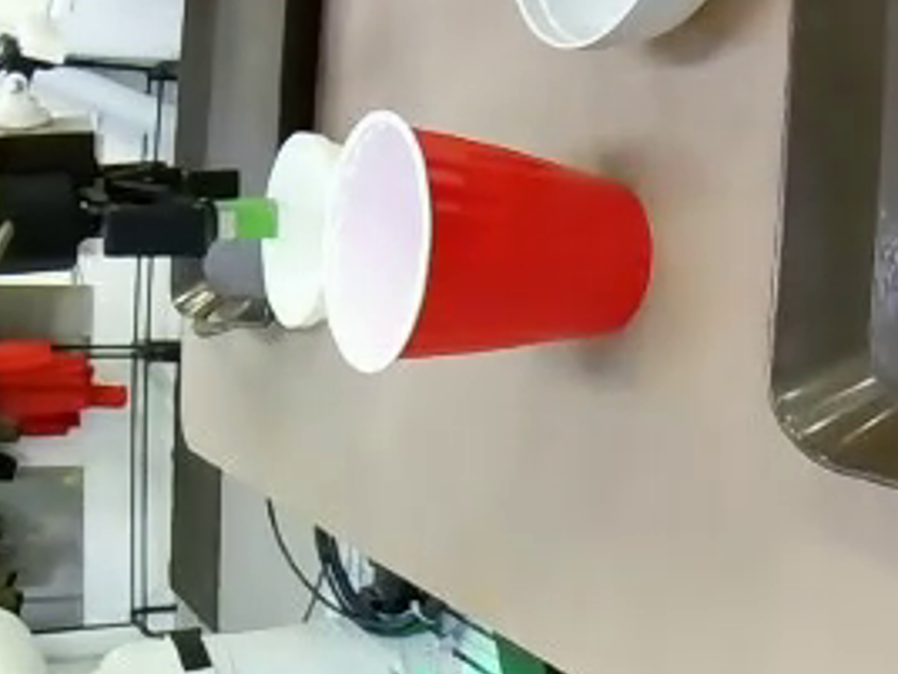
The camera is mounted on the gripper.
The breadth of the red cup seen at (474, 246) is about 0.076 metres.
